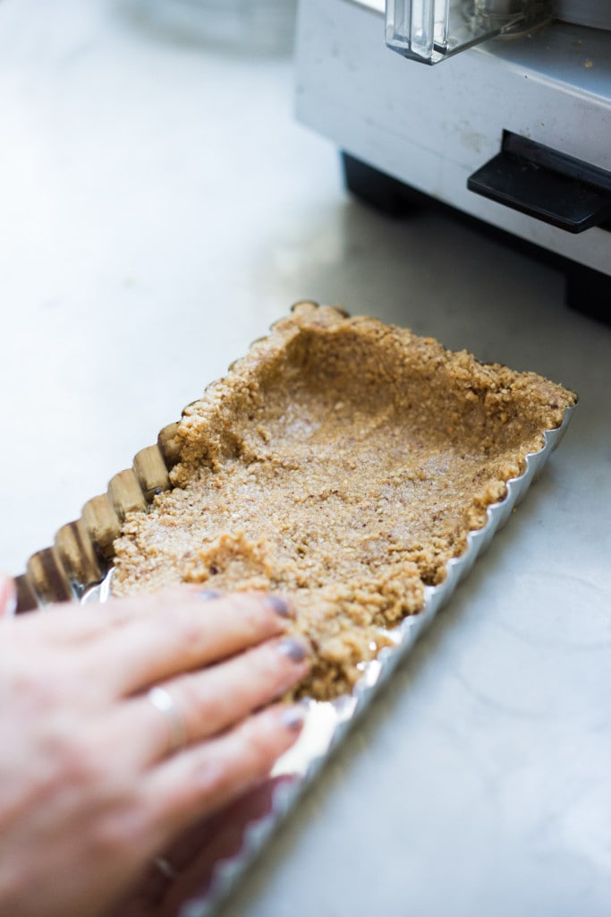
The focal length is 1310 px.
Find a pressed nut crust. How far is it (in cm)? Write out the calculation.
Position in the image: (336, 480)
Endpoints: (116, 594), (541, 377)
Apparent span = √((541 − 116)² + (594 − 377)²) = 477 px
Actual span ≈ 15.8 cm
Distance from the camera = focal length × actual span ÷ apparent span = 1310 × 15.8 ÷ 477 = 43.4 cm
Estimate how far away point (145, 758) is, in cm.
33.3
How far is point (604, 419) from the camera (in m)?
0.476
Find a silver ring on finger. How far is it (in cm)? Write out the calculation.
Position in the image: (169, 716)
Endpoints: (155, 685), (183, 748)
Apparent span = √((183 − 155)² + (748 − 685)²) = 69 px
Actual span ≈ 1.8 cm
Distance from the camera = focal length × actual span ÷ apparent span = 1310 × 1.8 ÷ 69 = 34.2 cm
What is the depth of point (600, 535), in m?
0.435
